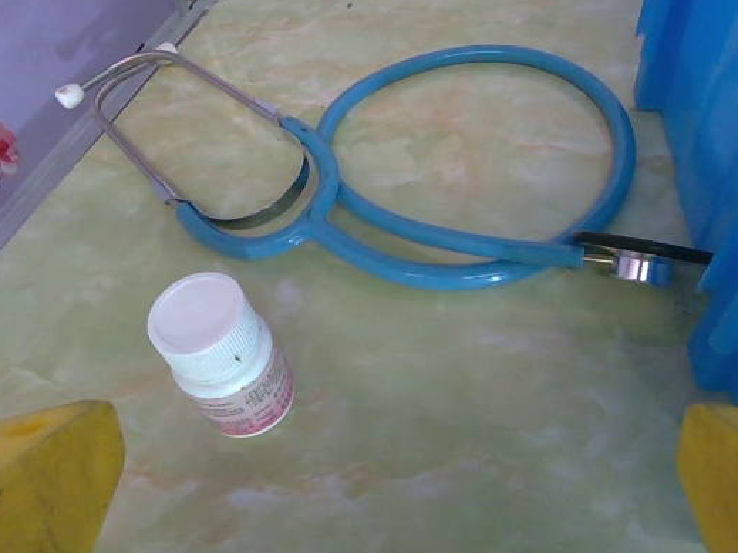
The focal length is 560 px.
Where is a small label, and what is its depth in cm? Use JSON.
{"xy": [243, 414], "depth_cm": 15.9}
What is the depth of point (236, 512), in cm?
15.7
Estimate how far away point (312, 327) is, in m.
0.196
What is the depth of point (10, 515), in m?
0.069
